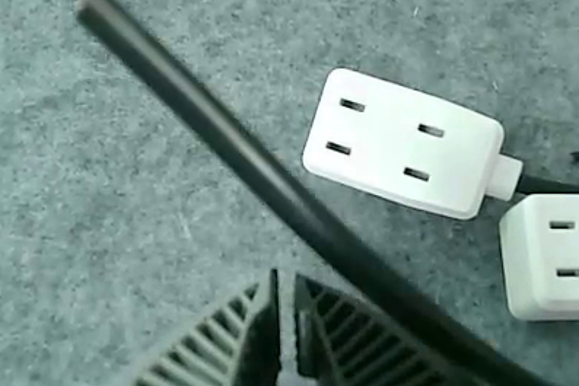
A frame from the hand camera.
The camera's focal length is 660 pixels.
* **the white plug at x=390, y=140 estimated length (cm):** 6
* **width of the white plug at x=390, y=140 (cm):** 3
